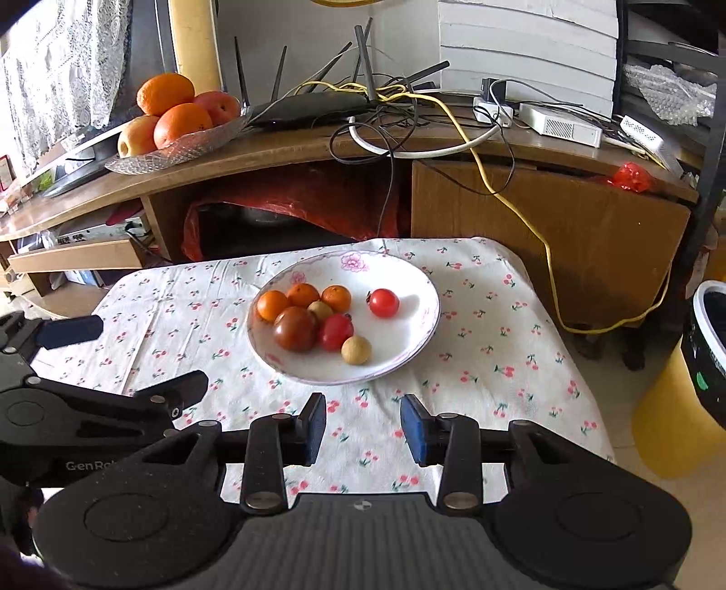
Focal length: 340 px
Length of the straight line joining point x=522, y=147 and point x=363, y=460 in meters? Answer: 0.378 meters
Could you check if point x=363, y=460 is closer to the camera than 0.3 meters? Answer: yes
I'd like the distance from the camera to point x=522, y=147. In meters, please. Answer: 0.333 meters
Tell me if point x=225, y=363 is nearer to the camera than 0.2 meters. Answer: no
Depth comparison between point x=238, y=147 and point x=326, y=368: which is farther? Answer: point x=238, y=147
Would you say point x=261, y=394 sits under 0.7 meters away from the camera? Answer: yes
